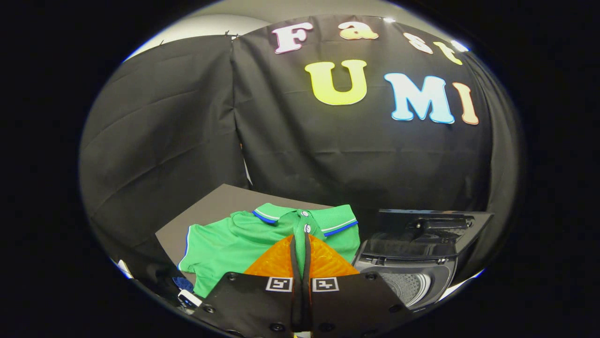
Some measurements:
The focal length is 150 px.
Query: Along the viewing direction, how far away is point [373, 68]?
Options: 55.7 cm | 115.7 cm
Result: 55.7 cm
Query: In this image, which is closer: point [345, 67] or point [403, 229]?
Options: point [345, 67] | point [403, 229]
Result: point [403, 229]
Query: Which of point [243, 196] and point [427, 190] is at the greater distance from the camera?
Options: point [427, 190] | point [243, 196]
Result: point [427, 190]
Query: depth from camera for point [377, 116]
Options: 137.8 cm | 67.7 cm
Result: 67.7 cm
Query: If I'm looking through this camera, how far away is point [386, 149]?
Options: 50.8 cm | 72.6 cm | 148.3 cm | 103.8 cm
Result: 72.6 cm
Query: Checking: how far is point [403, 229] from point [386, 149]?
Options: 58.5 cm | 35.5 cm
Result: 58.5 cm
